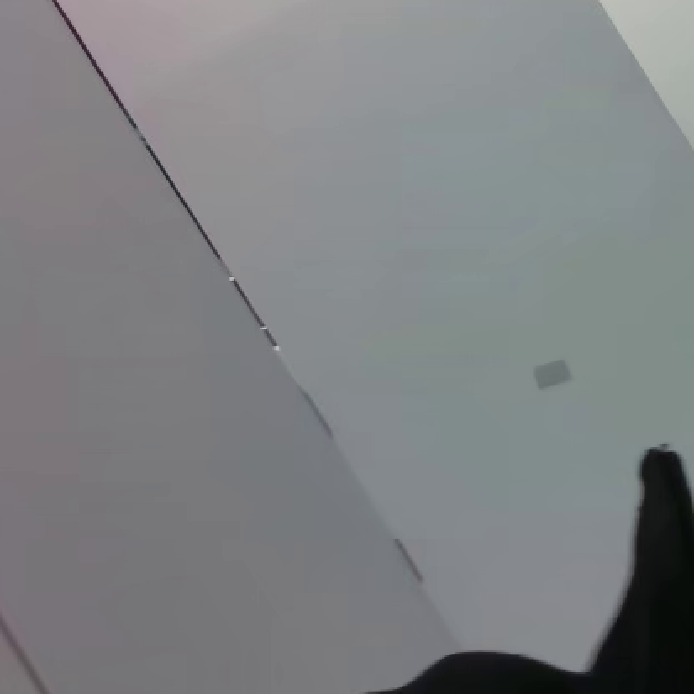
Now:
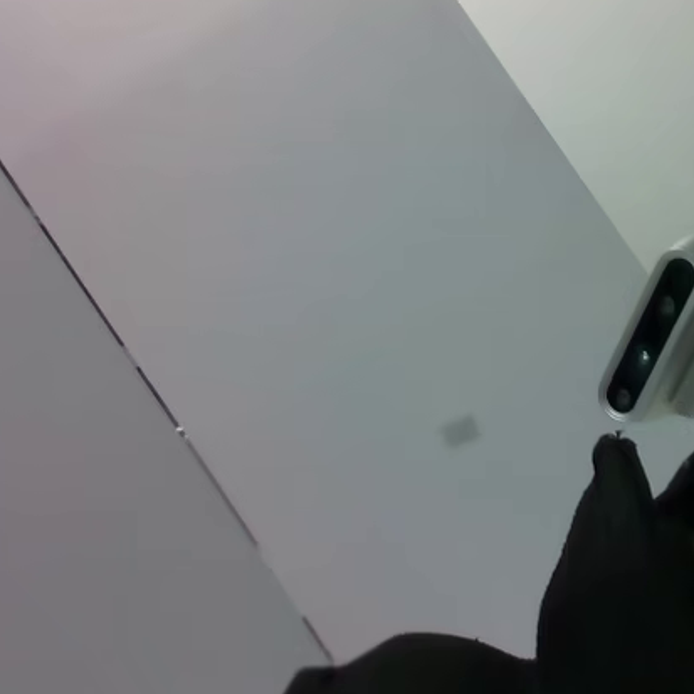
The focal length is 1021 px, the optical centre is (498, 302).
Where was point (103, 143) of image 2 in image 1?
[215, 83]
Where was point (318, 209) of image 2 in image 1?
[421, 153]
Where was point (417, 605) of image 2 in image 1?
[507, 536]
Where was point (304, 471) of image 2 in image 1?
[403, 405]
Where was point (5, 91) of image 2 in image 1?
[121, 29]
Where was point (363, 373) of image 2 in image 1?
[461, 315]
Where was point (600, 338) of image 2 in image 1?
out of view
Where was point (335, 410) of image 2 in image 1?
[433, 349]
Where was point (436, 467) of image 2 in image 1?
[528, 407]
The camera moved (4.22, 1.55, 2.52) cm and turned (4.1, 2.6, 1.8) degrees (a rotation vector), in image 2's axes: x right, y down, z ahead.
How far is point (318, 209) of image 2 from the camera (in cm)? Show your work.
Same point in image 1: (421, 153)
Lens distortion: small
Corrected for the turn = (421, 153) rotated by (-4.1, -2.6, -1.8) degrees = (371, 230)
Disparity in x = 371 − 318 = 53 px
Pixels from centre = 371 − 498 = -127 px
Depth = (focal length × move right − pixels from centre × move ahead) / disparity = (1021 × 4.22 − (-127) × 2.52) / 53 = (4308.62 − (-320.04)) / 53 = 4628.66 / 53 = 87.3 cm
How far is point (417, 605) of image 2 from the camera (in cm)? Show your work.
Same point in image 1: (507, 536)
Lens distortion: small
Corrected for the turn = (507, 536) rotated by (-4.1, -2.6, -1.8) degrees = (469, 615)
Disparity in x = 469 − 417 = 52 px
Pixels from centre = 469 − 498 = -29 px
Depth = (focal length × move right − pixels from centre × move ahead) / disparity = (1021 × 4.22 − (-29) × 2.52) / 52 = (4308.62 − (-73.08)) / 52 = 4381.7 / 52 = 84.3 cm
